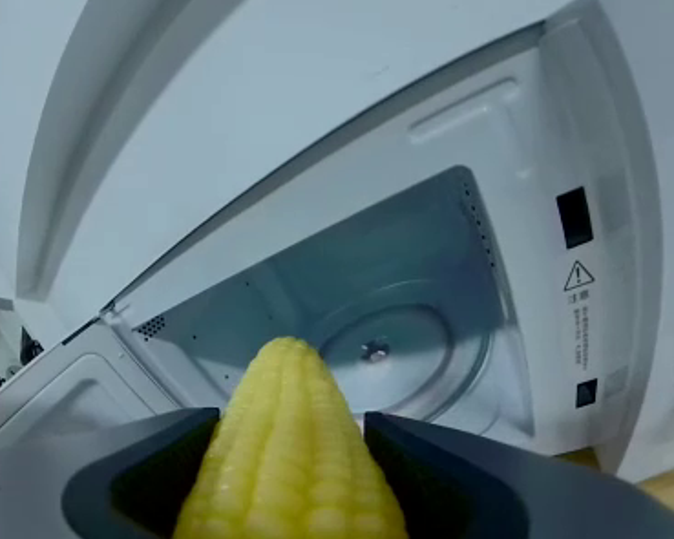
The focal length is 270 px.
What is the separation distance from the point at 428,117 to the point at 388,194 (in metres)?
0.032

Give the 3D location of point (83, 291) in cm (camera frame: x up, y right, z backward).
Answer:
(-9.0, -118.5, -97.0)

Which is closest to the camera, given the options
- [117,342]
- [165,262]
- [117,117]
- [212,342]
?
[165,262]

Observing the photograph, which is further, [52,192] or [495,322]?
[52,192]

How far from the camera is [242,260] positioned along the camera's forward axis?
0.140 m

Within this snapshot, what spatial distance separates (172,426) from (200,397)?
0.748ft

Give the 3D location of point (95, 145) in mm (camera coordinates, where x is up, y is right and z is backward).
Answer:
(375, -675, -578)

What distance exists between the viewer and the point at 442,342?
28.0cm

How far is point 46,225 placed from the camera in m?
0.805

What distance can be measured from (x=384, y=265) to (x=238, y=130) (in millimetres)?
369

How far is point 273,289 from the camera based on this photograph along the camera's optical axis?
0.437m

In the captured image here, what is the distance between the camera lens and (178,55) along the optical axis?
42.5 centimetres

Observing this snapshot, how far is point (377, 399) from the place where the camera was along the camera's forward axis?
0.256m

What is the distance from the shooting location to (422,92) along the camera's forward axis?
8.8cm

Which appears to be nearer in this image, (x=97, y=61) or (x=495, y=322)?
(x=495, y=322)

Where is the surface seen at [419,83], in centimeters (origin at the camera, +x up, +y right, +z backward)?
(6.5, 3.0, -8.7)

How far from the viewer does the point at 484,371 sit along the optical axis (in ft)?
0.707

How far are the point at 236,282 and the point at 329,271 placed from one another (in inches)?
5.75

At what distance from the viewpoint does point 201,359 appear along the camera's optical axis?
0.286 meters

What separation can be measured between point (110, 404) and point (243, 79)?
0.531 m

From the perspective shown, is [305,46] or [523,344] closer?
[523,344]

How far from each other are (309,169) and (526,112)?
0.275 ft

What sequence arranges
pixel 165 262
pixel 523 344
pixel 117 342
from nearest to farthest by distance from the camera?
pixel 523 344 → pixel 165 262 → pixel 117 342
